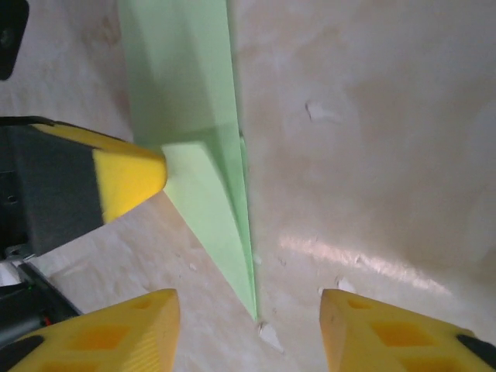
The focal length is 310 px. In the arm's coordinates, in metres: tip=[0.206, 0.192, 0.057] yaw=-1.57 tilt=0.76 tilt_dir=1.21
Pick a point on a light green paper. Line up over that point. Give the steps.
Light green paper: at (176, 43)
Spot straight below the gripper: (326, 254)
Gap right in the picture ≈ -0.093 m
Gap up in the picture ≈ 0.099 m
Picture right, in the arm's axes = (cos(yaw), sin(yaw)) = (cos(-1.57), sin(-1.57)) = (0.001, -1.000)
Picture up, in the arm's axes = (-sin(yaw), cos(yaw)) = (1.000, 0.001)
Move = gap right × picture right + gap up × picture up = -0.093 × (0.001, -1.000) + 0.099 × (1.000, 0.001) = (0.099, 0.093) m
Target = tip + move = (0.206, 0.192) + (0.099, 0.093) = (0.305, 0.285) m
Distance to move = √(0.099² + 0.093²) = 0.136 m
Lined up to begin with (within 0.02 m)? 0.136 ≥ 0.02, so no
